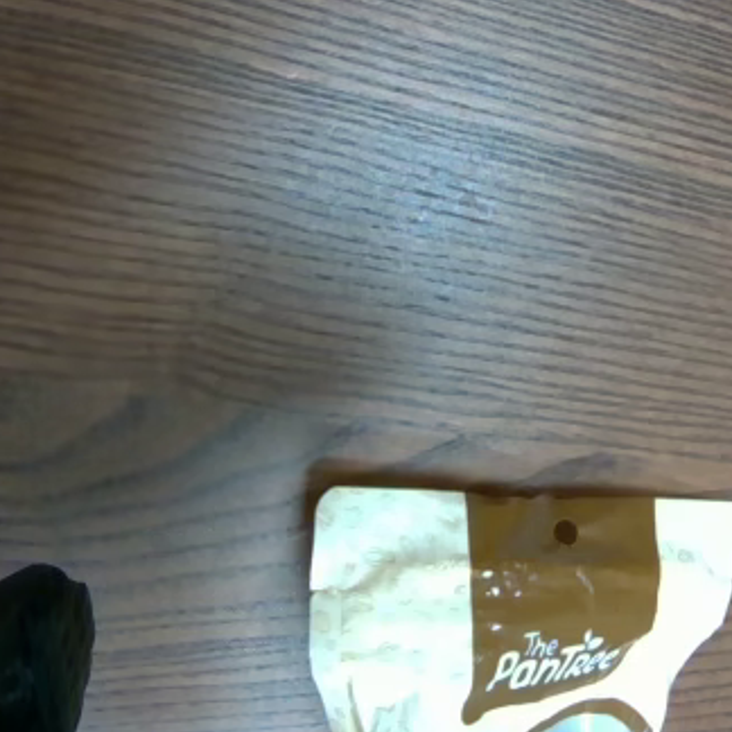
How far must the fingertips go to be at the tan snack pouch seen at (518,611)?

Around 12 centimetres.

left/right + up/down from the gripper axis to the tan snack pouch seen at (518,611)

2 centimetres right / 8 centimetres down.

